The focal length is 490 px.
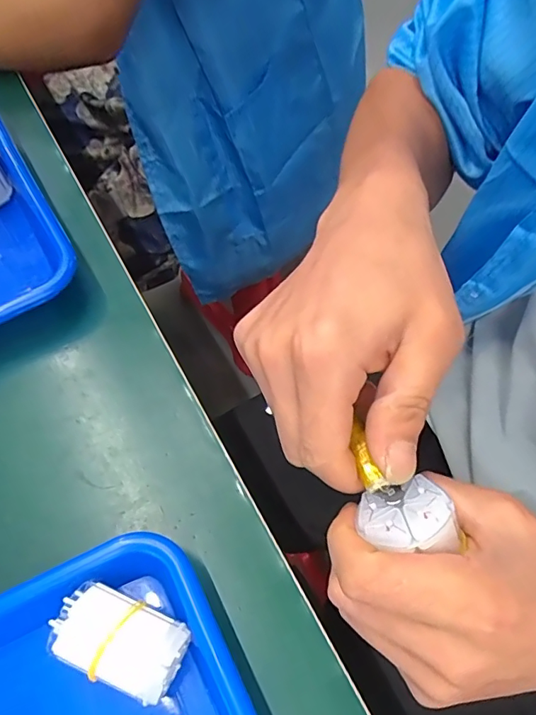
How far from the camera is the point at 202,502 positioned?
283mm

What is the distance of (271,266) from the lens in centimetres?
85.9

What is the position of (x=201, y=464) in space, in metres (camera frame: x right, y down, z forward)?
(-0.041, 0.069, 0.296)

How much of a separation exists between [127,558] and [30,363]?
16.7cm

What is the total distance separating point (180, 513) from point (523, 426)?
27.2 cm

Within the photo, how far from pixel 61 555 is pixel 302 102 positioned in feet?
2.086

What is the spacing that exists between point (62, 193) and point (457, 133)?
0.984 feet

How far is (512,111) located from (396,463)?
237 millimetres

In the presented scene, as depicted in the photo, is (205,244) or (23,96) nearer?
(23,96)

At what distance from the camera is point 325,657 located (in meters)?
0.239

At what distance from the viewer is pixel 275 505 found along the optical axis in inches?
21.34

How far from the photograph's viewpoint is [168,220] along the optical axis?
28.36 inches

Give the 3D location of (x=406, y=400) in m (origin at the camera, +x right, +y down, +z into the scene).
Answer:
(0.055, 0.019, 0.194)

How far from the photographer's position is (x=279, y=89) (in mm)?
661

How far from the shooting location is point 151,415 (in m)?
0.316

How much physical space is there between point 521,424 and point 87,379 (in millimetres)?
326

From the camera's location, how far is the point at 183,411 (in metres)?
0.316

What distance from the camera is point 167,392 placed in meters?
0.324

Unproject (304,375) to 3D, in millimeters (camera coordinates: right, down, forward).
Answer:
(14, 9, 191)

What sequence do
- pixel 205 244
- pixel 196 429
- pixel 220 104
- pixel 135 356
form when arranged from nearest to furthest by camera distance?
pixel 196 429 → pixel 135 356 → pixel 220 104 → pixel 205 244

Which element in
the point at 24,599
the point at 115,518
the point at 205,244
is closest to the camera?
the point at 24,599

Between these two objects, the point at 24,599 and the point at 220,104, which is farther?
the point at 220,104

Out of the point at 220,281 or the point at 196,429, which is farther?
the point at 220,281
